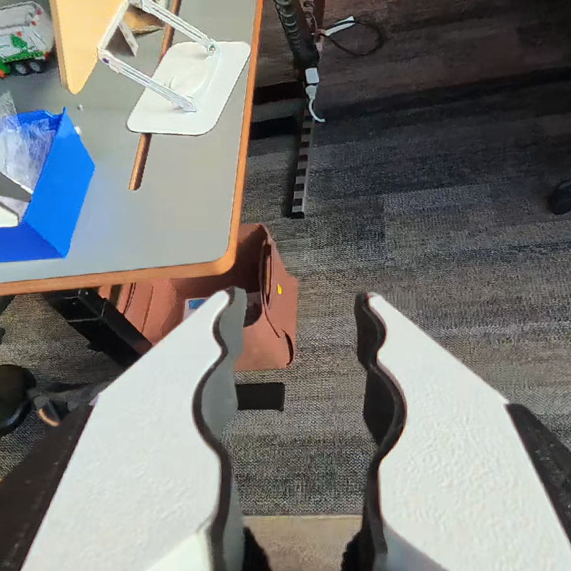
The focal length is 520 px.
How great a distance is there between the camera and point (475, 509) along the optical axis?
69 mm

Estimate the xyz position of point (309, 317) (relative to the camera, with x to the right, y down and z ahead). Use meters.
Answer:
(0.077, 0.107, 1.523)

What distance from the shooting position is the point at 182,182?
0.84m

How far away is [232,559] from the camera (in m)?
0.07

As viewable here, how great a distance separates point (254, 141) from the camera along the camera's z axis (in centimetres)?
200.3

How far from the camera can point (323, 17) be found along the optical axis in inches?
90.85

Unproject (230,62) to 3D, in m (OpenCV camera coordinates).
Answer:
(-0.090, -0.378, 0.977)

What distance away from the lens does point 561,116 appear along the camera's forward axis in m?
1.72

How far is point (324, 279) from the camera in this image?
1585mm

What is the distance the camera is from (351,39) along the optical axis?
218.4 centimetres

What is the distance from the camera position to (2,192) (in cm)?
28.9

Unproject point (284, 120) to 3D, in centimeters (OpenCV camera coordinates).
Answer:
(0.7, -57.5, 199.0)
